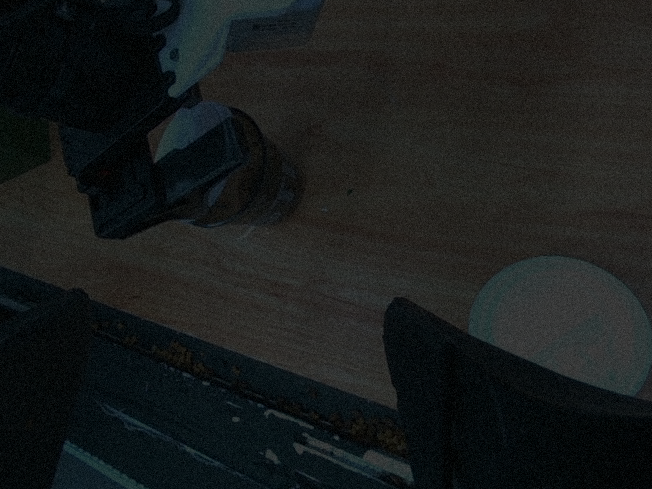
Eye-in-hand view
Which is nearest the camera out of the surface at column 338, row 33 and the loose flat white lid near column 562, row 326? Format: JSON {"answer": "loose flat white lid near column 562, row 326"}
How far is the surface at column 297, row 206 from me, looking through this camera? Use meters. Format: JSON {"answer_m": 0.432}
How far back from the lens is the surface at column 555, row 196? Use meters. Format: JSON {"answer_m": 0.359}
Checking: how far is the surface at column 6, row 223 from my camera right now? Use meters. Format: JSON {"answer_m": 0.588}
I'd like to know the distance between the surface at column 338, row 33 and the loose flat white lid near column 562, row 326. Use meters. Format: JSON {"answer_m": 0.286}
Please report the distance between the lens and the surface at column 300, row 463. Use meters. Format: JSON {"answer_m": 0.409}
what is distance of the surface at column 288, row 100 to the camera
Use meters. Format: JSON {"answer_m": 0.446}
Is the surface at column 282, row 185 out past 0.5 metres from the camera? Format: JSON {"answer": false}
